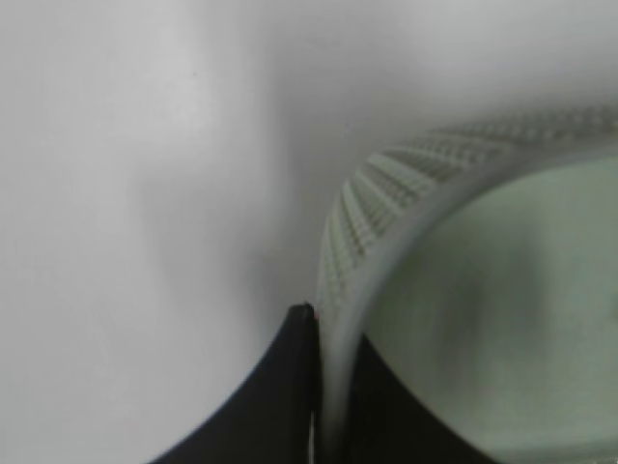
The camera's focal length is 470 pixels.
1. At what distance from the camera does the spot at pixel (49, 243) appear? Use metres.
Maybe 0.20 metres.
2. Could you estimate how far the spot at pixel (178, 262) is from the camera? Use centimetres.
Maybe 21 centimetres.
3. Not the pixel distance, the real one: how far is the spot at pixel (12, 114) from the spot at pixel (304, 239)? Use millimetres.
approx 122 millimetres
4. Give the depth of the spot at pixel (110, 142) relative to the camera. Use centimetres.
Roughly 18 centimetres from the viewpoint.
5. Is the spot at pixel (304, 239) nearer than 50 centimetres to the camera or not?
Yes.
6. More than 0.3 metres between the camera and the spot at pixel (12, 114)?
No.
